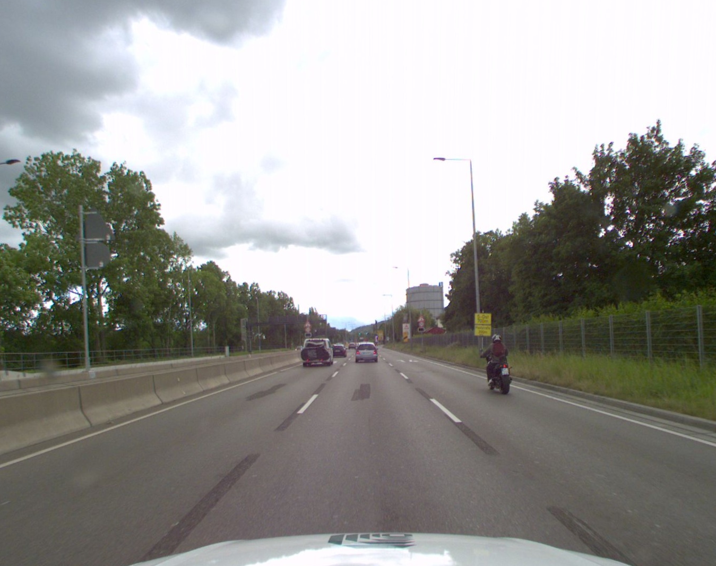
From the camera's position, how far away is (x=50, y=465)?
6498 millimetres

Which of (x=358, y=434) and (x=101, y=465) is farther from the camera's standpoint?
(x=358, y=434)

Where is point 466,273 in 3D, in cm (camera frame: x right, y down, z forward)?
(1345, -92, 6396)

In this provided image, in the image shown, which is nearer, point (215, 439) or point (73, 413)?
point (215, 439)

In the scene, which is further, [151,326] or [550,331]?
[151,326]

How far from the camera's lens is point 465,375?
22060 mm

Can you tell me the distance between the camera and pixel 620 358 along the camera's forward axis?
17.3 m

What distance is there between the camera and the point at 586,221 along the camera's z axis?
33503 mm

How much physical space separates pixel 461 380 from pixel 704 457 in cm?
1320

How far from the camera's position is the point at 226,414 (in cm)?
1107

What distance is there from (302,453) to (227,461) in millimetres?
988

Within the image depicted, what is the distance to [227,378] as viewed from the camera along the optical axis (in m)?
20.1

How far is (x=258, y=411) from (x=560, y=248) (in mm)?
28751

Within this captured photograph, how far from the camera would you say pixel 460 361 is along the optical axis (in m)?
30.5

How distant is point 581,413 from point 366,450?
17.9 ft

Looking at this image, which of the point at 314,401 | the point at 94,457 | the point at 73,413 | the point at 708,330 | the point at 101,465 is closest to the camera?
the point at 101,465

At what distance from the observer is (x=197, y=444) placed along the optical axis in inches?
307

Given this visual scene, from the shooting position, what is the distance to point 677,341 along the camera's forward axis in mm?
16505

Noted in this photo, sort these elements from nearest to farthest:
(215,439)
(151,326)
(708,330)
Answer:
(215,439) → (708,330) → (151,326)

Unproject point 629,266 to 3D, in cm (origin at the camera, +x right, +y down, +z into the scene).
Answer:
(1920, -107, 3645)

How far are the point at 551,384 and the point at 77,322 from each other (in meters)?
43.5

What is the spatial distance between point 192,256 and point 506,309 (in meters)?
41.6

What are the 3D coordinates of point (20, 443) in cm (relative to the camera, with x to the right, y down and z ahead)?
(-510, 240, 763)
